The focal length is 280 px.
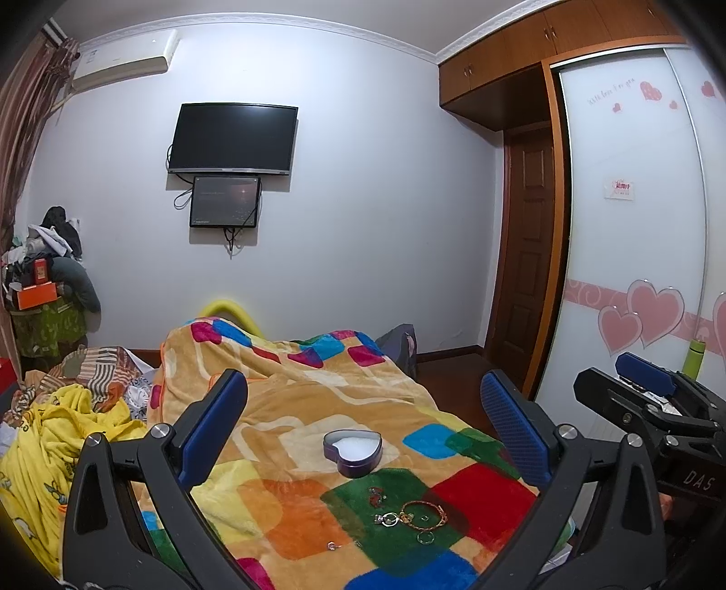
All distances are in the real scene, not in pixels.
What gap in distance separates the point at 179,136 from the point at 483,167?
2.262 m

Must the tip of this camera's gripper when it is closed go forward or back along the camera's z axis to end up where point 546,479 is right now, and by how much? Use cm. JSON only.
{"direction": "back", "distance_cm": 7.3}

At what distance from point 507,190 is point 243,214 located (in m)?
2.020

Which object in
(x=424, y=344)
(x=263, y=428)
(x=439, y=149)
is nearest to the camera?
(x=263, y=428)

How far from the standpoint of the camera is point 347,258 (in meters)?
1.765

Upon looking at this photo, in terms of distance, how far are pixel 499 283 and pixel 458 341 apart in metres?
0.612

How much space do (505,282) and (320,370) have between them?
181.6 cm

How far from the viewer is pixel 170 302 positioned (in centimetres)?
138.2

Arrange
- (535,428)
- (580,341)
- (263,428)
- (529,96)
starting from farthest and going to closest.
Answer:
(529,96) > (580,341) > (263,428) > (535,428)

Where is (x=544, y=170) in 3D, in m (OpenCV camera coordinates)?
(1.365, -0.923, 1.641)

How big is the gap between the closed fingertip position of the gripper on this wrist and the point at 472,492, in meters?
0.361

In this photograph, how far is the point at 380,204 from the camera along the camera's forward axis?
1770 mm

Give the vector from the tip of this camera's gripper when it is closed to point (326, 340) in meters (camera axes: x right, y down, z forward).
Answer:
(-0.141, 0.143, 0.908)

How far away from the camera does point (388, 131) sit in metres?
1.676

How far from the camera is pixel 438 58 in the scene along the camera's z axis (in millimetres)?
1612

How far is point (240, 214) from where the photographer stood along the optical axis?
4.558ft

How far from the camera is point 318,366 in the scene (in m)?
0.945

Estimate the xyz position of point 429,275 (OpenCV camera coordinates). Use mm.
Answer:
(490, -131, 2031)

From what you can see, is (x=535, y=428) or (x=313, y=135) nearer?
(x=535, y=428)

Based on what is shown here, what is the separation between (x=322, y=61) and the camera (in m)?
1.388

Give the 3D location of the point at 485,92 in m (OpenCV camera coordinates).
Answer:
(0.818, -1.348, 1.390)

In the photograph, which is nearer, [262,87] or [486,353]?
[262,87]

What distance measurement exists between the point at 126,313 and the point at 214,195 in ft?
3.054

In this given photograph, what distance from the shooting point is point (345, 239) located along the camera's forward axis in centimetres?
173.2

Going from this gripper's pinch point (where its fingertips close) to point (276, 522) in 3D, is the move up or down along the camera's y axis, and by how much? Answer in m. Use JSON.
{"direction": "down", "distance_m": 0.240}

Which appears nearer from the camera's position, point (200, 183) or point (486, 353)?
point (200, 183)

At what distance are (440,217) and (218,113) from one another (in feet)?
5.483
